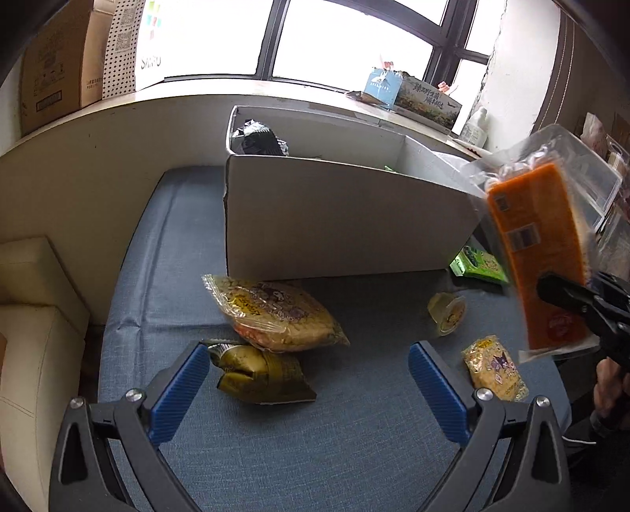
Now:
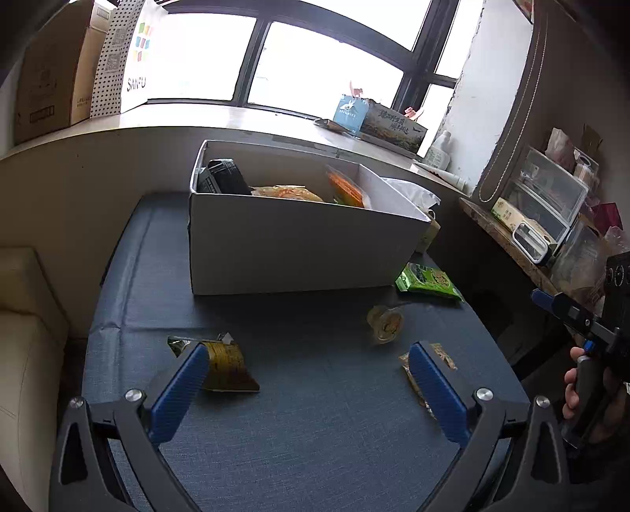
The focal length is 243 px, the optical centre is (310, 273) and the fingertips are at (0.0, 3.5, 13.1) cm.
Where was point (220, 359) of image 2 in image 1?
[272, 368]
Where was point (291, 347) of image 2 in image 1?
[350, 343]
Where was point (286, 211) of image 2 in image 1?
[334, 177]
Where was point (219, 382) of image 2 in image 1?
[271, 394]
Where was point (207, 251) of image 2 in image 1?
[248, 228]
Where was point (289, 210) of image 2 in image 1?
[338, 176]
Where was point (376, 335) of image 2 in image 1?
[438, 327]
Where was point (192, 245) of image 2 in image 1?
[229, 220]
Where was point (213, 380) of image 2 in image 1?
[263, 393]
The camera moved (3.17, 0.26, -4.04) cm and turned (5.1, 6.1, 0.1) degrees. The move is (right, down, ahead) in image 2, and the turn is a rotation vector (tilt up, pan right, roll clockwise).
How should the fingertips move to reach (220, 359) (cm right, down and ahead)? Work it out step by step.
Match in image 1: (272, 368)
Lens distortion: too large to triangulate
Depth by eye ≈ 16.8 cm
Right of the camera ≈ -6.9 cm
Down from the camera ≈ 6.6 cm
From the fingertips = (right, down, depth) - fingertips = (-6.9, 6.6, 16.8) - (0.0, 3.5, 13.1) = (-6.9, 3.1, 3.7) cm
Between the fingers? no
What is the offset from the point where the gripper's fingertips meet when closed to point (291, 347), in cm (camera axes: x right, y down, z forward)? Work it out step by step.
Match in image 1: (350, 343)
Lens distortion: small
With the camera's turn undone = (350, 343) rotated by (-5.1, -6.1, -0.1) degrees = (325, 366)
Disparity in x = 325 - 291 = 34 px
Pixels from centre = 325 - 310 = 15 px
Depth = (focal length × move right - pixels from centre × move ahead) / disparity = (243 × 3.17 - 15 × (-4.04)) / 34 = (770.31 - (-60.6)) / 34 = 830.91 / 34 = 24.4 cm
Right of the camera ≈ -2.0 cm
Down from the camera ≈ 7.8 cm
From the fingertips = (right, down, depth) - fingertips = (-2.0, 7.8, 24.4) - (0.0, 3.5, 13.1) = (-2.0, 4.3, 11.3) cm
Between the fingers? no
